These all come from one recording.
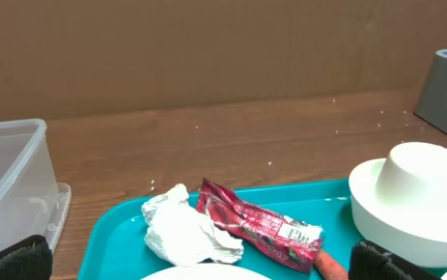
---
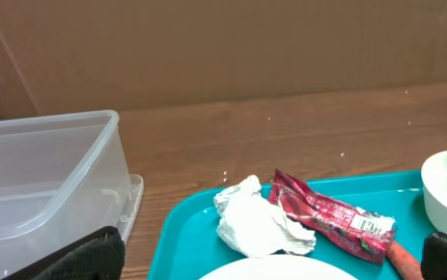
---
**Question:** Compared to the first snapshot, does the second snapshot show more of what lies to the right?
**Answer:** No.

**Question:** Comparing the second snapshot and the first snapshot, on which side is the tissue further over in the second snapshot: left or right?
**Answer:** Right.

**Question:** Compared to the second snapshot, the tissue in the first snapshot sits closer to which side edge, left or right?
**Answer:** Left.

